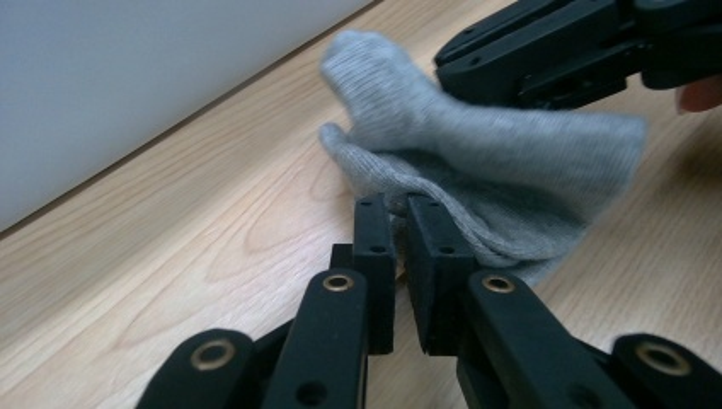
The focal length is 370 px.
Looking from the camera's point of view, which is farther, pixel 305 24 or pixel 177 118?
pixel 305 24

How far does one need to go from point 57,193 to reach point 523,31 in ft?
0.531

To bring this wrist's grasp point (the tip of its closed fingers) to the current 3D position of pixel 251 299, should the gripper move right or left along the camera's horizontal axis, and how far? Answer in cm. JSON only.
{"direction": "left", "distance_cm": 4.4}

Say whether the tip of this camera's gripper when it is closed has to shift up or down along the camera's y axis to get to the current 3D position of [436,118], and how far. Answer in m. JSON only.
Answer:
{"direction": "up", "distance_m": 0.028}

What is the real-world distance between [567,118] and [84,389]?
0.473 ft

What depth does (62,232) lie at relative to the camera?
132mm

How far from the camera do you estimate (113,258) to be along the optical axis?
0.413 ft

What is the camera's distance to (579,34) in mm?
80

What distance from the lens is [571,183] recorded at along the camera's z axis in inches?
3.30

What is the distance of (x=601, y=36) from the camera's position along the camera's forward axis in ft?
0.259

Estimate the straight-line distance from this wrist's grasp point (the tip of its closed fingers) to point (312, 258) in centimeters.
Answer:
3.0

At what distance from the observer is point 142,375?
105 millimetres

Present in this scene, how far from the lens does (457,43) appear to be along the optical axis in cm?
9.9

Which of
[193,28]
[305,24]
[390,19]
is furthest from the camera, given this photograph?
[390,19]

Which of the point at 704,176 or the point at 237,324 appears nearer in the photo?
the point at 237,324

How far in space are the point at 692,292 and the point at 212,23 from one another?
7.38 inches

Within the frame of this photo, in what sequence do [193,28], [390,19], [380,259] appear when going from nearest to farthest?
[380,259] → [193,28] → [390,19]

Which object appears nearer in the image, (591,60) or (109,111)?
(591,60)

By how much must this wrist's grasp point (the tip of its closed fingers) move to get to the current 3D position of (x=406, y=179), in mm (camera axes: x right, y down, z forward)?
(2, -14, -22)

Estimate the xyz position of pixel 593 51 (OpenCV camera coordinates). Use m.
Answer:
(0.051, -0.034, 0.081)

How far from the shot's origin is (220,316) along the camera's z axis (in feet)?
0.372

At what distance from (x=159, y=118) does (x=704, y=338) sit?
0.649 feet

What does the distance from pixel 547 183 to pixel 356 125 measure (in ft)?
0.158

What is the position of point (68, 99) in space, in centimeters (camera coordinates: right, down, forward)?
(-9.5, -3.4, 11.9)

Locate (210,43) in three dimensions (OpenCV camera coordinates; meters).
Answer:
(-0.059, -0.063, 0.145)

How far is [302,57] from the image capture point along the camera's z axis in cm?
18.5

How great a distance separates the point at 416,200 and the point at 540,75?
41mm
